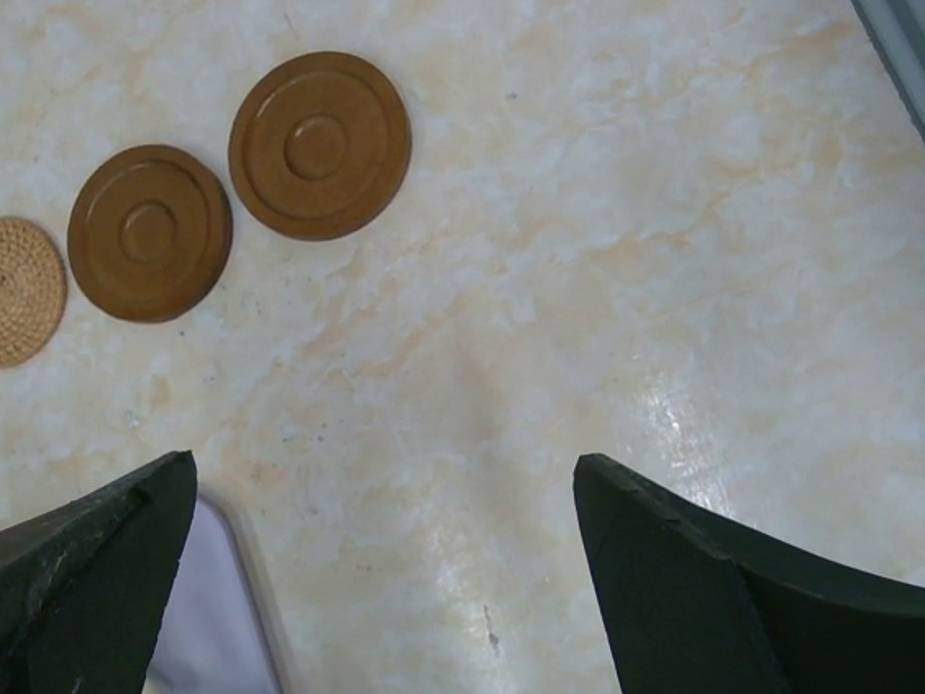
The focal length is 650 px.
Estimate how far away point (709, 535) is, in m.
0.091
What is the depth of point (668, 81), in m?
0.337
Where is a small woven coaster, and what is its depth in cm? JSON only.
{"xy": [0, 287], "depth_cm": 41.4}
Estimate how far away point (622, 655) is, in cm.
11.7
